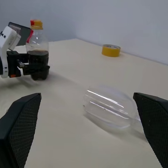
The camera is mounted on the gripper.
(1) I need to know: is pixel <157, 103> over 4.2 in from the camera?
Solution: No.
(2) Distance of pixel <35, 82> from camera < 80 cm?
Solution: Yes.
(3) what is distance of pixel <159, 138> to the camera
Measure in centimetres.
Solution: 7.6
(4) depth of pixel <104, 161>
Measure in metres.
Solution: 0.210
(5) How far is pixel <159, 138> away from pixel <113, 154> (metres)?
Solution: 0.169
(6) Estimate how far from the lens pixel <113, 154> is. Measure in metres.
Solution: 0.223
